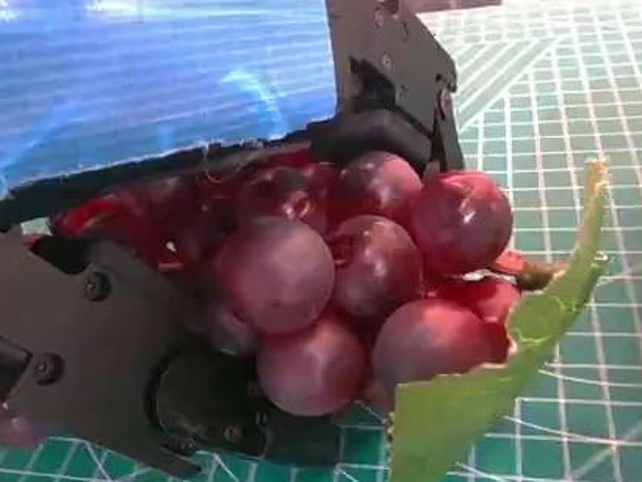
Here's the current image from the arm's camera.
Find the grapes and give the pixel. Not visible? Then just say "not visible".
(349, 273)

